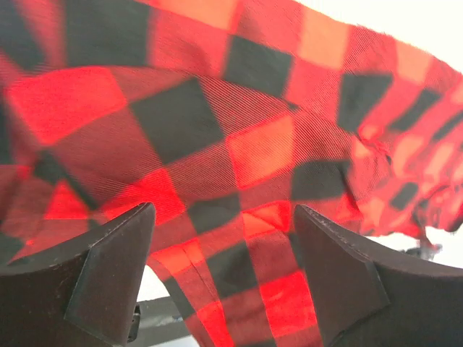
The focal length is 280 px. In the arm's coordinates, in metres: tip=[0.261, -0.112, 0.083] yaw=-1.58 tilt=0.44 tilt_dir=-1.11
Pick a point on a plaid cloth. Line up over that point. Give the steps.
Plaid cloth: at (227, 112)
Going straight down, the gripper lands at: (203, 174)
Offset right in the picture ≈ 0.018 m
Offset up in the picture ≈ 0.036 m
Picture right, in the arm's axes = (cos(yaw), sin(yaw)) = (cos(-1.58), sin(-1.58)) = (-0.009, -1.000)
Picture up, in the arm's axes = (-sin(yaw), cos(yaw)) = (1.000, -0.009)
Move = offset right × picture right + offset up × picture up = 0.018 × (-0.009, -1.000) + 0.036 × (1.000, -0.009) = (0.036, -0.018) m
Target = tip + move = (0.261, -0.112) + (0.036, -0.018) = (0.297, -0.130) m
Length of the move = √(0.036² + (-0.018)²) = 0.040 m
Lined up to begin with (within 0.02 m)? 0.040 ≥ 0.02, so no
